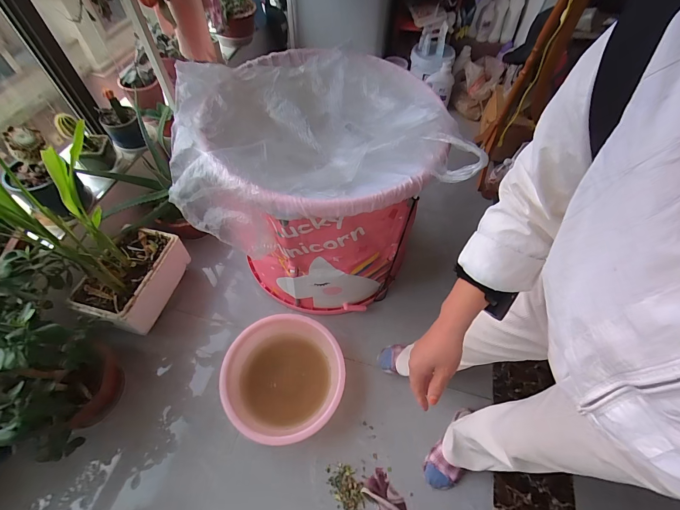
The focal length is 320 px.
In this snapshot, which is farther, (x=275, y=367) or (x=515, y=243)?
(x=275, y=367)

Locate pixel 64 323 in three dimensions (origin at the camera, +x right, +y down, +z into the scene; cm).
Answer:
(-81.5, 20.3, 94.5)

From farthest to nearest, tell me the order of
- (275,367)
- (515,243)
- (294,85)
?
(275,367) > (294,85) > (515,243)

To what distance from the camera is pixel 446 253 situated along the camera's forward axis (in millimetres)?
1444

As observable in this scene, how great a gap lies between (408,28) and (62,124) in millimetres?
1456

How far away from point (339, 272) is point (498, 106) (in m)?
1.098

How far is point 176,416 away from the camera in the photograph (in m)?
1.312

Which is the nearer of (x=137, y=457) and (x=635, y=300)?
(x=635, y=300)

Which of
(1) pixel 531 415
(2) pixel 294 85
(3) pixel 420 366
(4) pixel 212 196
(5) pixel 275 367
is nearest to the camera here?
(3) pixel 420 366

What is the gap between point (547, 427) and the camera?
1.881 feet

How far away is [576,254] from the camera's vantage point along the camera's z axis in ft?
0.738

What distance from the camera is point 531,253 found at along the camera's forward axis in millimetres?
399

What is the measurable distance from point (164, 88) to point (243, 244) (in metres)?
0.671

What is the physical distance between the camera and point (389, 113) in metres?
0.917

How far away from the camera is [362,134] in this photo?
0.912m

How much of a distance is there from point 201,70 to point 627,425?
3.501ft

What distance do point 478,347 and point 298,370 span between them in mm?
608

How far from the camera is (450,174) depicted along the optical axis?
0.715 metres

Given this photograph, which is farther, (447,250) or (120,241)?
(447,250)

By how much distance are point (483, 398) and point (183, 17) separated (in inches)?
62.93

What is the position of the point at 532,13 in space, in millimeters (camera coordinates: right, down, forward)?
(901, -1134, 1497)

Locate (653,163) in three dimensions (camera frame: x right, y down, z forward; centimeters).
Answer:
(15.6, -4.5, 15.9)

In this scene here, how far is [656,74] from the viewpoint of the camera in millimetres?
156
